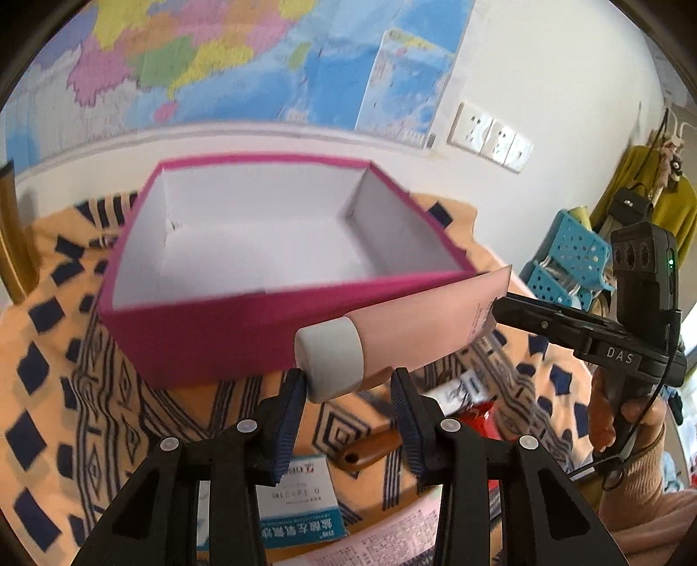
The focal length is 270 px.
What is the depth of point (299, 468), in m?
0.16
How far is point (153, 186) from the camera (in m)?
0.21
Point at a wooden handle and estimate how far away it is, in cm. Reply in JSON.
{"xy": [359, 454], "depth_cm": 17.8}
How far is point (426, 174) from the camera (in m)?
0.44
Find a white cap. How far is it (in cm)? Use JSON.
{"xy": [327, 348], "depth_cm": 11.1}
